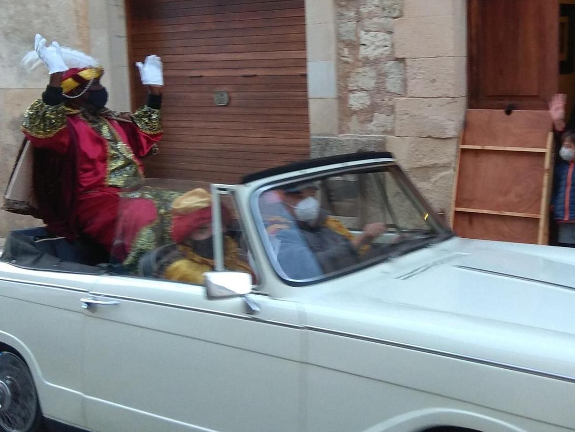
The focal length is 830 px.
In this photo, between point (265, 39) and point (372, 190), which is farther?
point (265, 39)

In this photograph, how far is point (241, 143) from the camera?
8716 millimetres

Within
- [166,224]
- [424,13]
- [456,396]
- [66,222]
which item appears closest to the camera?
[456,396]

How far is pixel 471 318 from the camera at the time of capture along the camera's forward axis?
2.87 meters

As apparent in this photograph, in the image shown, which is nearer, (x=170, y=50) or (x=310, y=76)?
(x=310, y=76)

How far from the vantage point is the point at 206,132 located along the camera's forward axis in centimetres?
898

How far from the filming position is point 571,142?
6.01 meters

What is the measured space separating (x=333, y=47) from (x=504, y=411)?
5.27 meters

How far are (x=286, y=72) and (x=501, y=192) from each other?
2635 mm

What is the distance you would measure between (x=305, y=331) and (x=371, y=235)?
79 centimetres

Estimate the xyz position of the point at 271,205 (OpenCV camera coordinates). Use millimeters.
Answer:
(-64, -46, 3447)

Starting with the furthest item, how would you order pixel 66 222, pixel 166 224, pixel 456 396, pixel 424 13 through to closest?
1. pixel 424 13
2. pixel 66 222
3. pixel 166 224
4. pixel 456 396

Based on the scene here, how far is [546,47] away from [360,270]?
3.96 metres

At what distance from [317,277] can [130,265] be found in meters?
1.02

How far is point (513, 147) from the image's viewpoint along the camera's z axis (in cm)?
659

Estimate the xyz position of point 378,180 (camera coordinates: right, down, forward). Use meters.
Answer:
(0.43, -0.17, 3.96)

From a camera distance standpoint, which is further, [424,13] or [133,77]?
[133,77]

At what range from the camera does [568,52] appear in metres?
7.99

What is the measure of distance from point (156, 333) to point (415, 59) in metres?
4.10

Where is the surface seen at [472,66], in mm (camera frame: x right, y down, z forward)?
(1595, -1284, 7007)

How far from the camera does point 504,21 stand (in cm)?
682

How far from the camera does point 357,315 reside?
3013mm

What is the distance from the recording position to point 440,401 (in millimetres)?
2733
